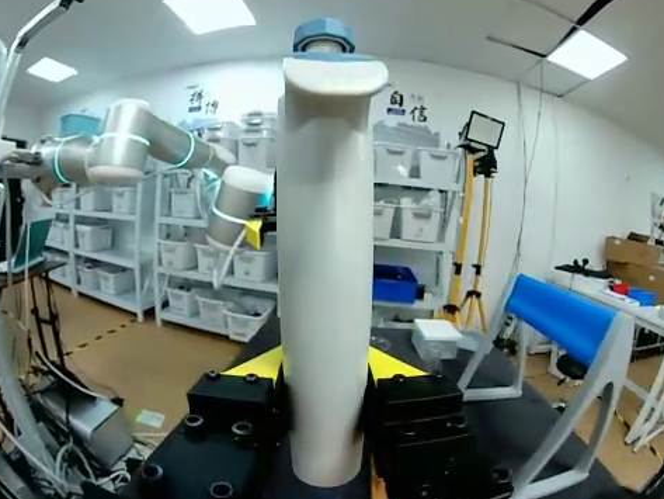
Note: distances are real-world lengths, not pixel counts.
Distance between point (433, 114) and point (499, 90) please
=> 0.81 m
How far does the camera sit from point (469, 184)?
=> 1.77 m
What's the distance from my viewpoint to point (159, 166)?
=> 2.21 m
